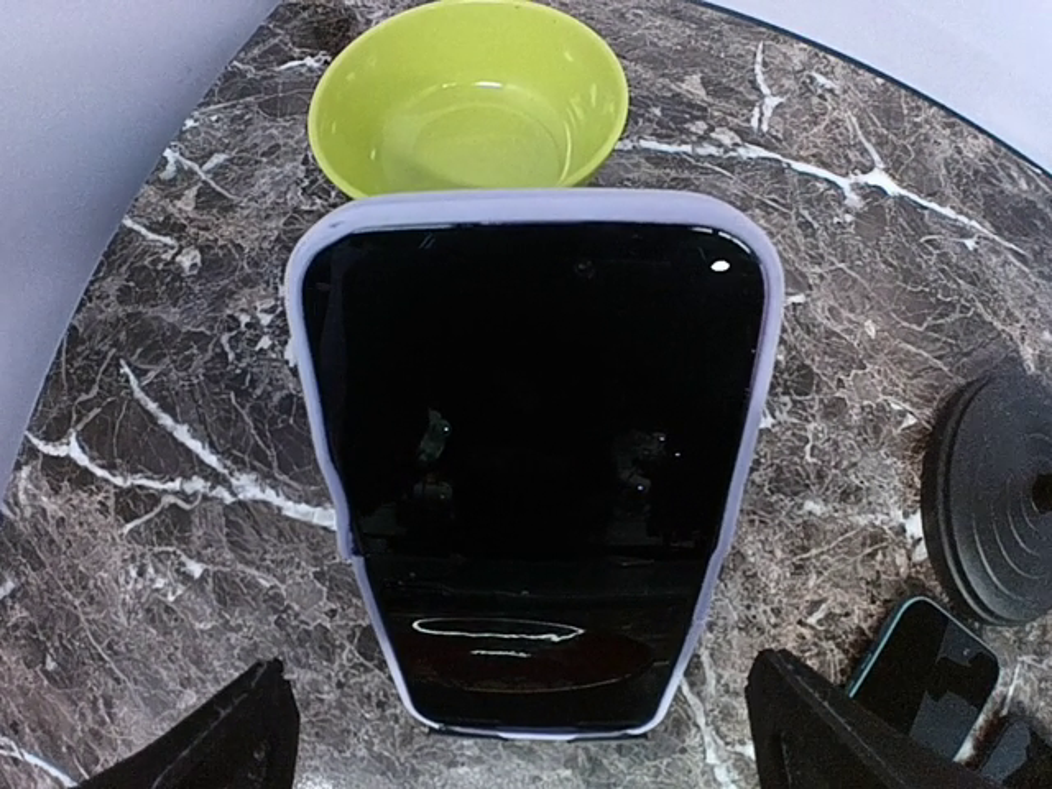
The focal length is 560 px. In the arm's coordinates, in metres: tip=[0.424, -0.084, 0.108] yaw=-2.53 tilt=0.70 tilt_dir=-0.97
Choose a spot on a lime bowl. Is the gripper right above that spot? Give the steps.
Lime bowl: at (469, 99)
Going straight down, the gripper lands at: (523, 662)
Gap right in the picture ≈ -0.019 m
Gap up in the picture ≈ 0.209 m
Picture right, in the arm's axes = (cos(yaw), sin(yaw)) = (cos(-2.53), sin(-2.53)) = (-0.819, -0.574)
Picture up, in the arm's axes = (-sin(yaw), cos(yaw)) = (0.574, -0.819)
Move = gap right × picture right + gap up × picture up = -0.019 × (-0.819, -0.574) + 0.209 × (0.574, -0.819) = (0.136, -0.160) m
Goal = tip + move = (0.424, -0.084) + (0.136, -0.160) = (0.560, -0.244) m
Length of the move = √(0.136² + (-0.160)²) = 0.210 m
Lined up (within 0.02 m)? 0.210 ≥ 0.02, so no
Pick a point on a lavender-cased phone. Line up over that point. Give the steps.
Lavender-cased phone: at (535, 446)
Going straight down, the gripper lands at: (523, 662)
Gap right in the picture ≈ 0.002 m
Gap up in the picture ≈ 0.044 m
Picture right, in the arm's axes = (cos(yaw), sin(yaw)) = (cos(-2.53), sin(-2.53)) = (-0.819, -0.574)
Picture up, in the arm's axes = (-sin(yaw), cos(yaw)) = (0.574, -0.819)
Move = gap right × picture right + gap up × picture up = 0.002 × (-0.819, -0.574) + 0.044 × (0.574, -0.819) = (0.024, -0.037) m
Goal = tip + move = (0.424, -0.084) + (0.024, -0.037) = (0.448, -0.121) m
Length of the move = √(0.024² + (-0.037)²) = 0.044 m
Lined up already (within 0.02 m)? 0.044 ≥ 0.02, so no
